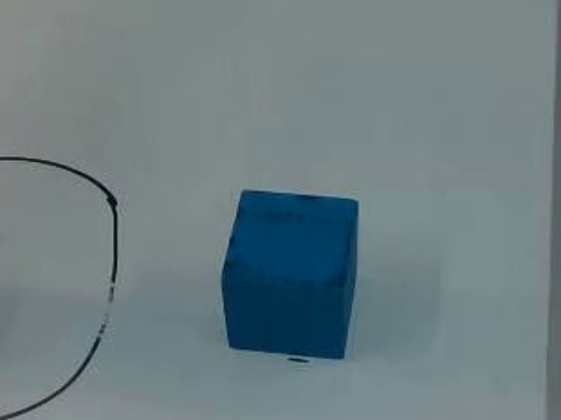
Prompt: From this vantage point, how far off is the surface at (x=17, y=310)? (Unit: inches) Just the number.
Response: 19.5

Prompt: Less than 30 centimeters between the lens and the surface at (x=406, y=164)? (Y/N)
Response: N

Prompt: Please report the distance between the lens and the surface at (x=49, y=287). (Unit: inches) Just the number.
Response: 19.8

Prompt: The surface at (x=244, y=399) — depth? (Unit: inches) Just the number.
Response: 17.9

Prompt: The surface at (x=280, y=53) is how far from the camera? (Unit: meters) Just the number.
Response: 0.613

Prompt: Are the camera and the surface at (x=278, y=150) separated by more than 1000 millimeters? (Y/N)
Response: N

